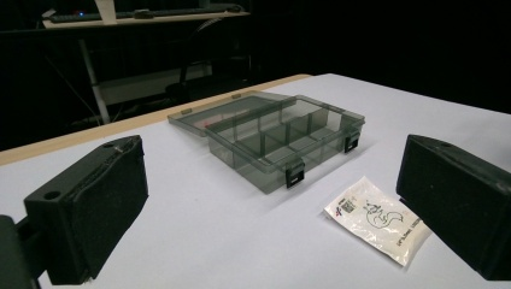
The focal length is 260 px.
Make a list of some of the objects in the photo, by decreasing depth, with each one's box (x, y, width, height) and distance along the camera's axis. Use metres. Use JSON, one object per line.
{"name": "transparent gray compartment box", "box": [169, 92, 196, 102], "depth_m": 0.364}
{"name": "white plastic packet", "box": [324, 177, 106, 89], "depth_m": 0.254}

